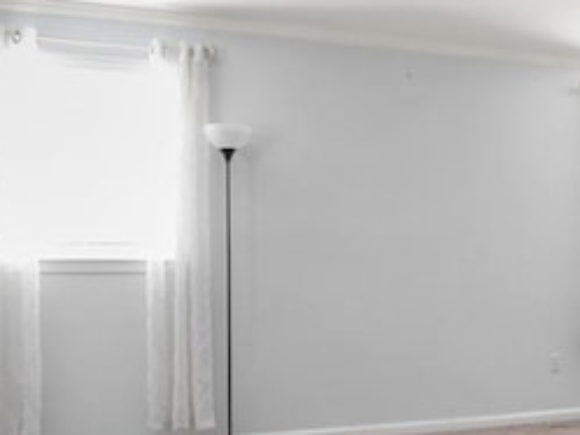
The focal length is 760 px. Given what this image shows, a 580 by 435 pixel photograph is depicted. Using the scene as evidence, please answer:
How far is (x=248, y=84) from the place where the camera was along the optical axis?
15.4 ft

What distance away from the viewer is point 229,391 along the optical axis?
4.49 meters

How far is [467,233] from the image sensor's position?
191 inches

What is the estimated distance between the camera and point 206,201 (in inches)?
178

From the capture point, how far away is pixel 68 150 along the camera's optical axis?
450cm

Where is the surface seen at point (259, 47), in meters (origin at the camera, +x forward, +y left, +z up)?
(4.69, 0.15, 0.99)

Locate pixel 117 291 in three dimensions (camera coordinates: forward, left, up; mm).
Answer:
(4474, 934, -431)

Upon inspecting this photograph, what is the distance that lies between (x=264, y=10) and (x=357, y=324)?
6.26 ft

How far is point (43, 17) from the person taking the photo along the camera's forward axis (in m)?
4.54

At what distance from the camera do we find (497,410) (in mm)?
4812

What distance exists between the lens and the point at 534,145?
496 centimetres

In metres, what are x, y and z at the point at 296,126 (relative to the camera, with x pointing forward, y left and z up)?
(4.70, -0.06, 0.54)

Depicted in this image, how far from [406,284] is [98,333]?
1819mm

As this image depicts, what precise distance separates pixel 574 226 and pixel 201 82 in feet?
8.50

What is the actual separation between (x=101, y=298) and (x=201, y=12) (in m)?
1.70

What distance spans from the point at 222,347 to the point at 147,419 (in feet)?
1.86

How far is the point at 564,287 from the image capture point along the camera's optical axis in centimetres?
494

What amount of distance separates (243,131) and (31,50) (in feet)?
3.98
